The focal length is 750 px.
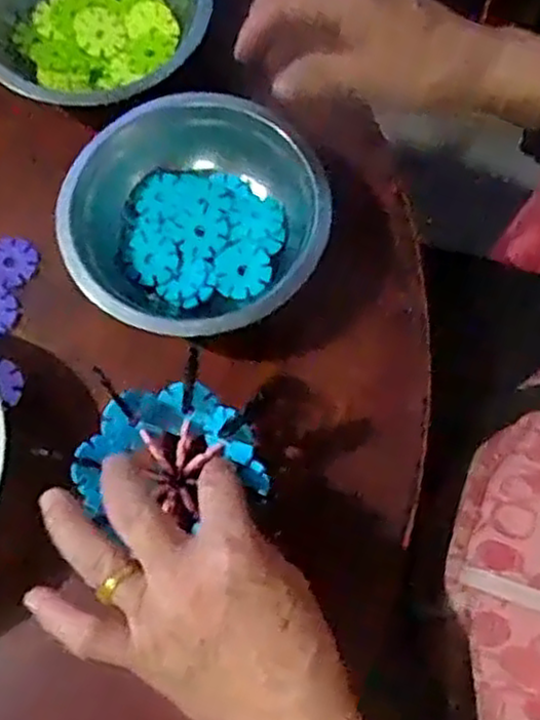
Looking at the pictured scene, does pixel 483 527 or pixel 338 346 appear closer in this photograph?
pixel 483 527

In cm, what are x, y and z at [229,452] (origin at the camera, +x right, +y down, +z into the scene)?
(-1.9, 4.6, 38.1)

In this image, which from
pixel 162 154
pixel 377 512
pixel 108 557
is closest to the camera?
pixel 108 557

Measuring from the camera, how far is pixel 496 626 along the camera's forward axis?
1.040 ft

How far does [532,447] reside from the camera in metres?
0.35

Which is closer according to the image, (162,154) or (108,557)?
(108,557)

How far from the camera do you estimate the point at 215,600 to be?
0.31 m

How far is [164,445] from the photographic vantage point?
1.288 feet

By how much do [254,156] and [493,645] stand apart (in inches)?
11.50

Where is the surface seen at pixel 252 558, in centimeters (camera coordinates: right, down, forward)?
(-0.7, 8.2, 31.6)

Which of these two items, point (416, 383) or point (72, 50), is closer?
point (416, 383)

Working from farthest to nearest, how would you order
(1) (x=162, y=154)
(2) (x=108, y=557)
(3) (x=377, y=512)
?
(1) (x=162, y=154) > (3) (x=377, y=512) > (2) (x=108, y=557)

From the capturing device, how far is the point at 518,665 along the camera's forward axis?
302mm

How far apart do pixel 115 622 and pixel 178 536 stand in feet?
0.14

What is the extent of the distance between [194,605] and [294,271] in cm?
16.9

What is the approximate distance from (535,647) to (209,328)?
8.35 inches

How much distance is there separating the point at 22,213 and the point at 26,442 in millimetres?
148

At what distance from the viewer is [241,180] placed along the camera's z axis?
1.493 ft

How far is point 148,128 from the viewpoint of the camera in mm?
432

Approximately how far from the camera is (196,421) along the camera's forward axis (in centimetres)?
38.4

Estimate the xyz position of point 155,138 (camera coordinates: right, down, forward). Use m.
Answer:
(-0.065, -0.128, 0.437)

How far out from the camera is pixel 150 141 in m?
0.44

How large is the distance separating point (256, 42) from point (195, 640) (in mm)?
283
